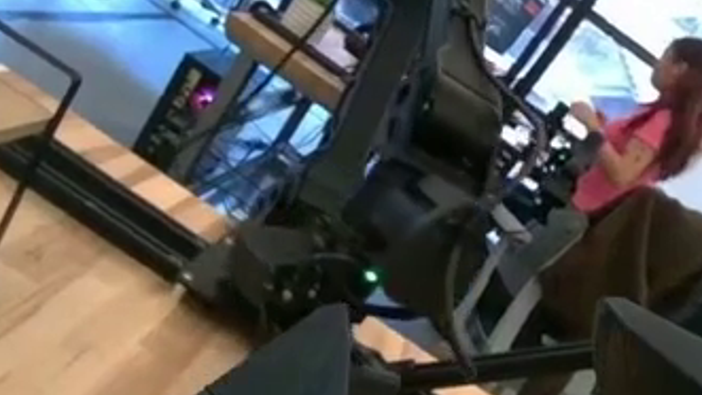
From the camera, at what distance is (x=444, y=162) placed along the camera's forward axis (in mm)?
474

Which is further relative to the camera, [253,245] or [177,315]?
[177,315]

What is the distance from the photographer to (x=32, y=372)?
0.483 meters

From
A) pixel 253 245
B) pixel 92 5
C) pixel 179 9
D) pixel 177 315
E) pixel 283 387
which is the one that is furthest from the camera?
pixel 179 9

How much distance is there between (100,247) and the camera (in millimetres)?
654

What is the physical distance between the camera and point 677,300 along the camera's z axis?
1.700 meters

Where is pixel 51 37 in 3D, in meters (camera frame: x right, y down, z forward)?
(-1.384, -0.744, 3.329)

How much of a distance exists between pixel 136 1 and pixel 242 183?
2.214 meters

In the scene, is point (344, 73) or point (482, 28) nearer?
point (482, 28)

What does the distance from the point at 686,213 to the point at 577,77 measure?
2.574 meters

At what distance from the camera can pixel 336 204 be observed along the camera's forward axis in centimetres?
60.9

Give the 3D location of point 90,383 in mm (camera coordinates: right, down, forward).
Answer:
(-186, 133, 504)

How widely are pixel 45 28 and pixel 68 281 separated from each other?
317.7cm

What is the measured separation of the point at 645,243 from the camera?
1.715m

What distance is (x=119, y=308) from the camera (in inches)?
23.31

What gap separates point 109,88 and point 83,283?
2802mm

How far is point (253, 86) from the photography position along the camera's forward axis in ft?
6.720

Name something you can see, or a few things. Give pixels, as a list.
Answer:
- person (656, 143)
